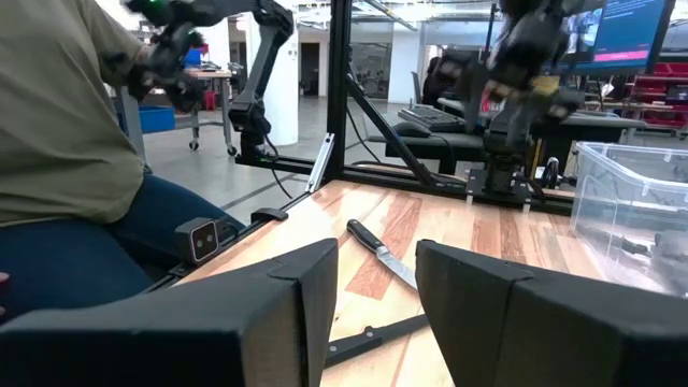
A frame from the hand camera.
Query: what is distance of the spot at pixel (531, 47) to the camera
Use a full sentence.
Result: The depth of the spot at pixel (531, 47) is 0.401 m.
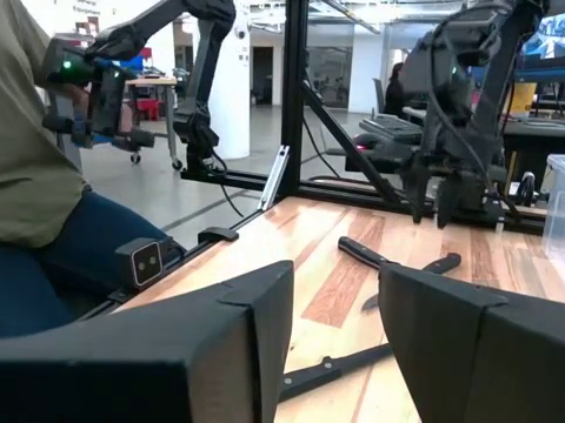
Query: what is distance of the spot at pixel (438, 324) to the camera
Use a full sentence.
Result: The depth of the spot at pixel (438, 324) is 0.075 m.
